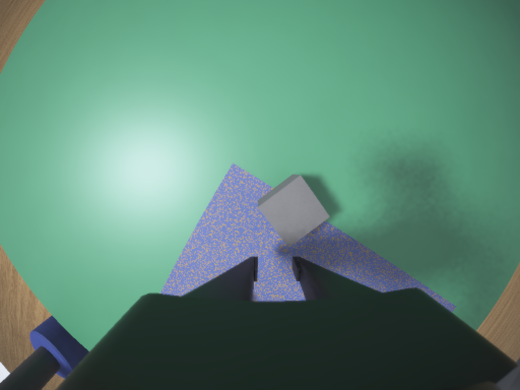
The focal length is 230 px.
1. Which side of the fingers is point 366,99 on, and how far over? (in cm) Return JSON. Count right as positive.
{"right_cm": 7.1}
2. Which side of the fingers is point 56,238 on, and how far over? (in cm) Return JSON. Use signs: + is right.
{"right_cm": -21.3}
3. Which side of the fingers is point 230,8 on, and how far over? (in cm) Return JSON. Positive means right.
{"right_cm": -3.3}
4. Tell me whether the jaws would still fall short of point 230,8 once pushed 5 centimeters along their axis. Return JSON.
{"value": false}
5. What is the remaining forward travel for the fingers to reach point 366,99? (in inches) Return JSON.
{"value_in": 1.0}
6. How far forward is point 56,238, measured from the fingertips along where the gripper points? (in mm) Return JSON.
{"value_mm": 27}
